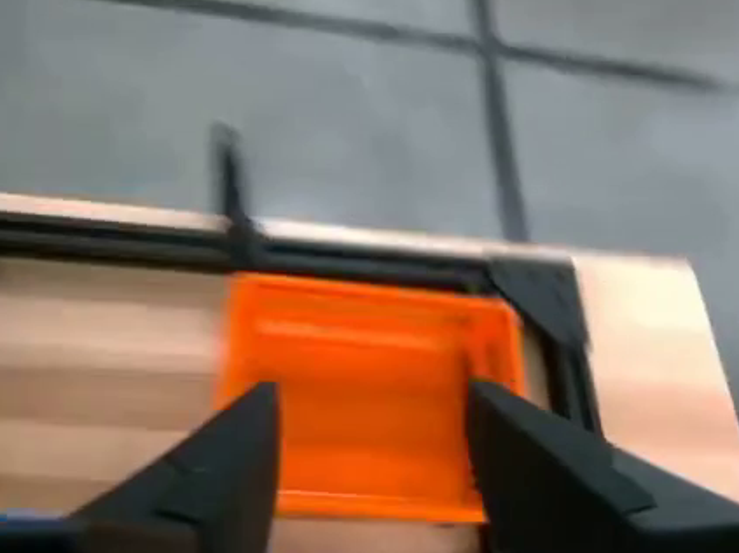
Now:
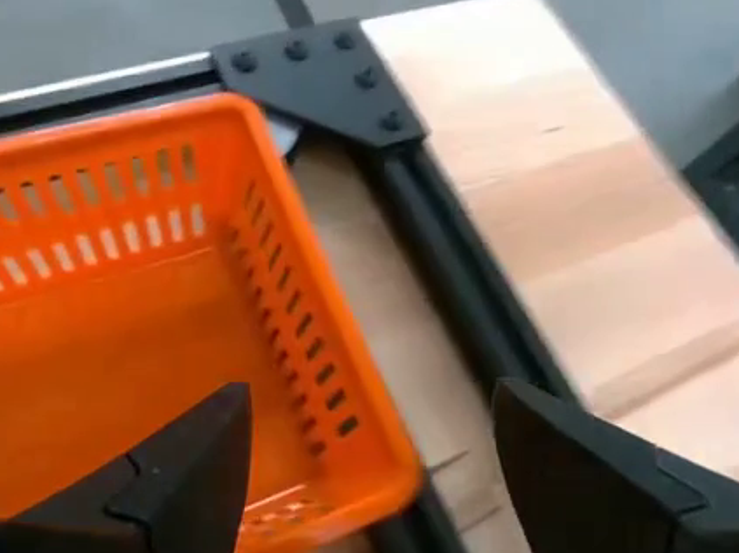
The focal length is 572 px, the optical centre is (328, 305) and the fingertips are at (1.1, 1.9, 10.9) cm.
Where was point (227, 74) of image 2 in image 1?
[494, 275]
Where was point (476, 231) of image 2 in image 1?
[598, 411]
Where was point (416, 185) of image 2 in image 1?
[572, 370]
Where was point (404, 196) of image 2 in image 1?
[564, 374]
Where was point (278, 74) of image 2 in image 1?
[520, 283]
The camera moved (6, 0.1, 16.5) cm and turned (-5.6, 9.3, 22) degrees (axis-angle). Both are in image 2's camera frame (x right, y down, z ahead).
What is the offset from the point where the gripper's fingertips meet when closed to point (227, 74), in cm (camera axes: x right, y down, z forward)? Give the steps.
Match in image 1: (494, 275)
Lens distortion: small
With the camera's turn undone = (494, 275) rotated by (5.6, -9.3, -22) degrees = (368, 180)
Parallax in x = 368 - 227 = 141 px
Pixels from centre = 368 - 328 = 40 px
Depth = (focal length · move right - pixels from centre · move ahead) / parallax = (572 · 6 - 40 · 16.5) / 141 = (3432 - 660) / 141 = 2772 / 141 = 19.7 cm
Right of the camera = (x - centre x) · depth / focal length = (227 - 328) · 19.7 / 572 = -3.5 cm
Down from the camera = (y - centre y) · depth / focal length = (74 - 305) · 19.7 / 572 = -8.0 cm
Offset = (right, down, depth) - fingertips = (-3.5, -8.0, 19.7) - (1.1, 1.9, 10.9) = (-4.6, -9.9, 8.8) cm
If I closed now, would that point be between the fingertips? no
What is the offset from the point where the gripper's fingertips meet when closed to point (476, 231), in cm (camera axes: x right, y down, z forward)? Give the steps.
Match in image 1: (598, 411)
Lens distortion: small
With the camera's turn undone = (598, 411) rotated by (5.6, -9.3, -22) degrees = (501, 266)
Parallax in y = 266 - 231 = 35 px
Pixels from centre = 266 - 305 = -39 px
Depth = (focal length · move down - pixels from centre · move ahead) / parallax = (572 · 0.1 - (-39) · 16.5) / 35 = (57.2 - (-643.5)) / 35 = 700.7 / 35 = 20.0 cm
Right of the camera = (x - centre x) · depth / focal length = (476 - 328) · 20.0 / 572 = 5.2 cm
Down from the camera = (y - centre y) · depth / focal length = (231 - 305) · 20.0 / 572 = -2.6 cm
Offset = (right, down, depth) - fingertips = (5.2, -2.6, 20.0) - (1.1, 1.9, 10.9) = (4.1, -4.5, 9.1) cm
If I closed now, would that point be between the fingertips? no
